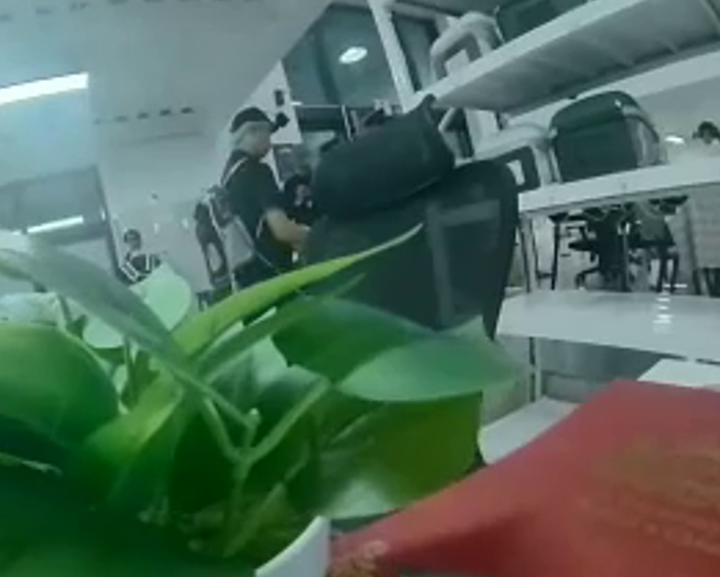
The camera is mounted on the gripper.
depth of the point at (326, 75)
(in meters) Roughly 6.788 m.
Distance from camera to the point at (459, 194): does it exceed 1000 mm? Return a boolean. False
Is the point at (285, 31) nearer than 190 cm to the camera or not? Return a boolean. False
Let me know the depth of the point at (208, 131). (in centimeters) 515.7 cm from the camera.
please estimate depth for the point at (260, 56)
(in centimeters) Its depth is about 413.9 cm.
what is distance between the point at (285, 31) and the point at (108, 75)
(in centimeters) Looks like 167.1 cm.
